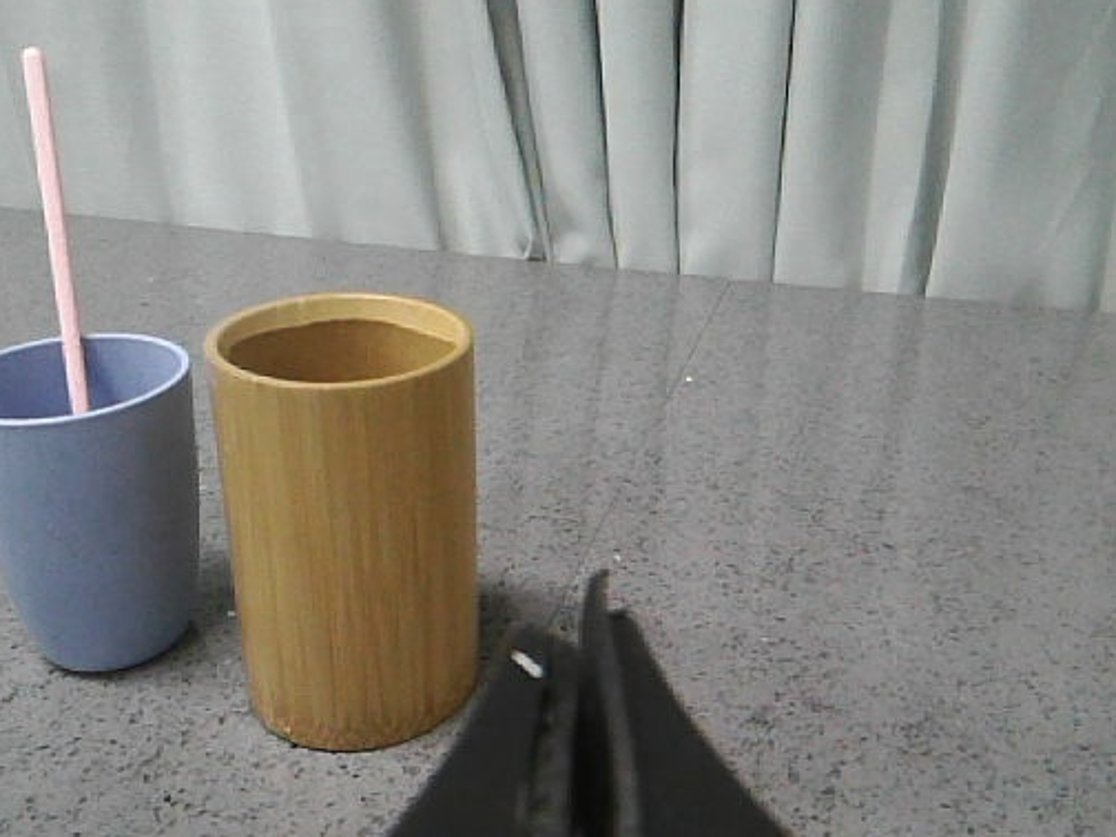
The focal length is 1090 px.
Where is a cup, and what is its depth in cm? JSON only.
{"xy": [85, 499], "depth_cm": 35.4}
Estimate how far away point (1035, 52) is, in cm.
70.8
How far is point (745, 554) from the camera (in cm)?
46.7
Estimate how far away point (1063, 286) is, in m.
0.76
